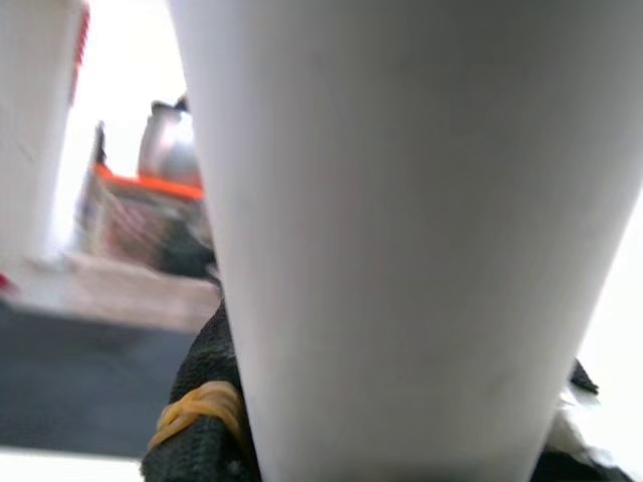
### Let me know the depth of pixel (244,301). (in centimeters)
approximately 6.4 centimeters

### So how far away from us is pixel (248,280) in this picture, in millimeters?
approximately 62 millimeters

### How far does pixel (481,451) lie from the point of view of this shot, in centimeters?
approximately 6.4 centimeters

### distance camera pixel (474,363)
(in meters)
approximately 0.057 meters

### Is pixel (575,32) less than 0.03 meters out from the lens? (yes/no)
no

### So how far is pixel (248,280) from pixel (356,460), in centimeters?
approximately 3.3 centimeters

